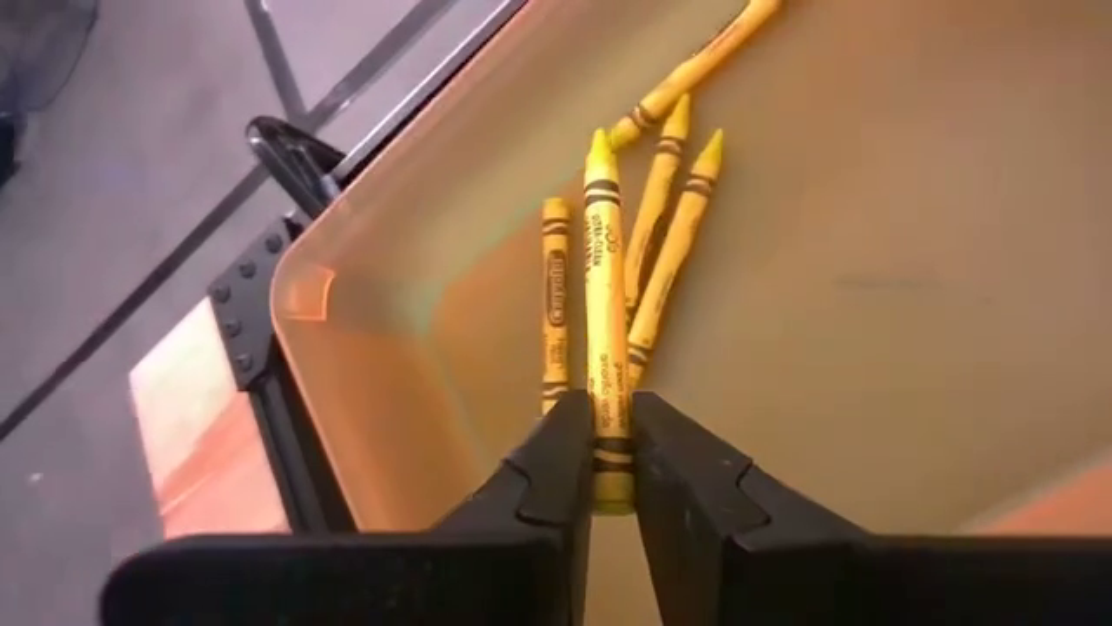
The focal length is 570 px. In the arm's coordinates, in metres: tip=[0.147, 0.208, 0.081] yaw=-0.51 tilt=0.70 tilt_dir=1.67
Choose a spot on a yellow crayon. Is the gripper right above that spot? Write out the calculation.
Yellow crayon: pixel (602, 313)
Spot straight below the gripper: (702, 424)
Gap right in the image ≈ 0.000 m
Gap up in the image ≈ 0.020 m
Image right, in the arm's axes = (cos(yaw), sin(yaw)) = (cos(-0.51), sin(-0.51)) = (0.873, -0.488)
Image up, in the arm's axes = (-sin(yaw), cos(yaw)) = (0.488, 0.873)
Move = gap right * image right + gap up * image up = 0.000 * (0.873, -0.488) + 0.020 * (0.488, 0.873) = (0.010, 0.017) m
Target = tip + move = (0.147, 0.208) + (0.010, 0.017) = (0.157, 0.225) m
Length of the move = sqrt(0.010^2 + 0.017^2) = 0.01972 m
Lined up (within 0.02 m)? 0.01972 < 0.02, so yes
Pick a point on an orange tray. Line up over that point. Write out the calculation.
Orange tray: pixel (904, 261)
Spot straight below the gripper: (702, 424)
Gap right in the image ≈ 0.062 m
Gap up in the image ≈ 0.047 m
Image right, in the arm's axes = (cos(yaw), sin(yaw)) = (cos(-0.51), sin(-0.51)) = (0.873, -0.488)
Image up, in the arm's axes = (-sin(yaw), cos(yaw)) = (0.488, 0.873)
Move = gap right * image right + gap up * image up = 0.062 * (0.873, -0.488) + 0.047 * (0.488, 0.873) = (0.077, 0.011) m
Target = tip + move = (0.147, 0.208) + (0.077, 0.011) = (0.224, 0.219) m
Length of the move = sqrt(0.077^2 + 0.011^2) = 0.078 m
Already lined up (within 0.02 m)? 0.078 >= 0.02, so no
